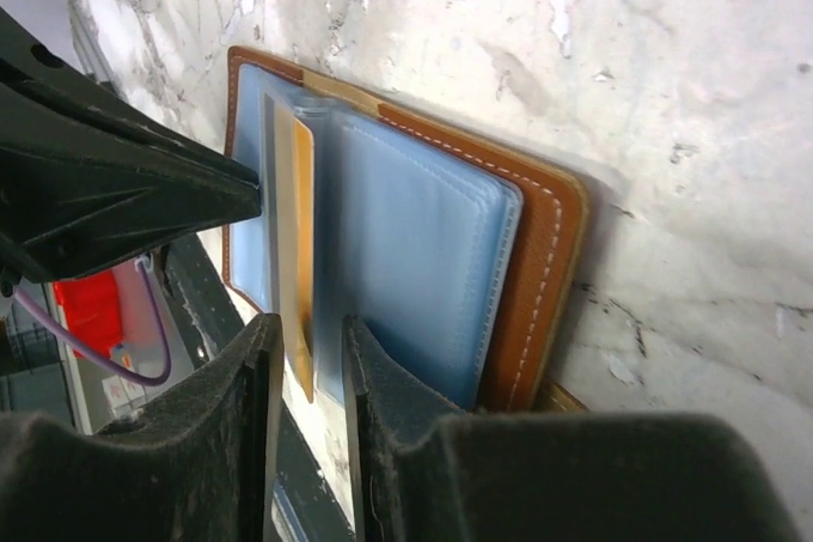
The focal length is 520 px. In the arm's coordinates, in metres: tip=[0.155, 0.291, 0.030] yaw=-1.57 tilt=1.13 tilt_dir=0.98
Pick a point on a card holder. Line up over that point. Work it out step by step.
Card holder: at (409, 290)
Where the gripper would land: (312, 323)
Error right in the picture ≈ 0.031 m
Error up in the picture ≈ 0.020 m
Picture right, in the arm's axes = (cos(yaw), sin(yaw)) = (cos(-1.57), sin(-1.57)) = (0.001, -1.000)
Picture up, in the arm's axes = (-sin(yaw), cos(yaw)) = (1.000, 0.001)
Move = error right × picture right + error up × picture up = 0.031 × (0.001, -1.000) + 0.020 × (1.000, 0.001) = (0.020, -0.031) m
Goal = tip + move = (0.155, 0.291) + (0.020, -0.031) = (0.175, 0.260) m
Length of the move = √(0.020² + (-0.031)²) = 0.037 m
Lined up to begin with (within 0.02 m)? 0.037 ≥ 0.02, so no
